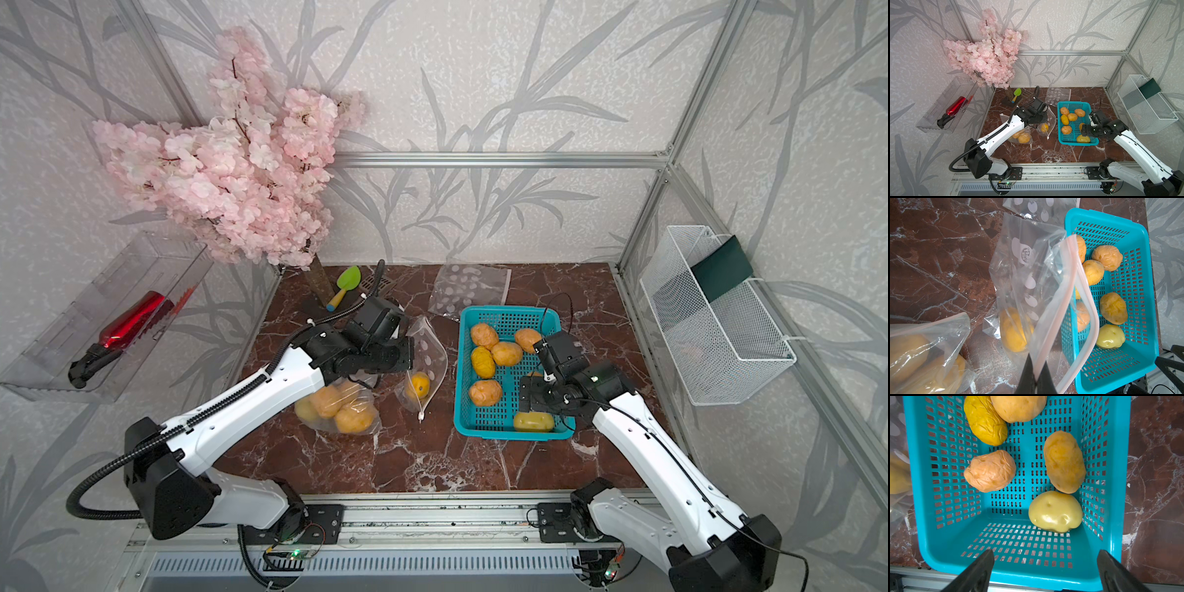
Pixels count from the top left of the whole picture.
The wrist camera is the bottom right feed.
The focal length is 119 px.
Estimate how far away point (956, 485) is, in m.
0.20
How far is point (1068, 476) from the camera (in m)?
0.17
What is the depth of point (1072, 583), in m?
0.14
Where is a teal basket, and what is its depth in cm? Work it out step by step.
Location: (1044, 579)
Edge pixels: (912, 486), (1125, 486)
Apparent size = 1125 − 912 = 213 px
Actual size ≈ 26.3 cm
Depth = focal length × actual size ÷ apparent size = 119 × 26.3 ÷ 213 = 14.7 cm
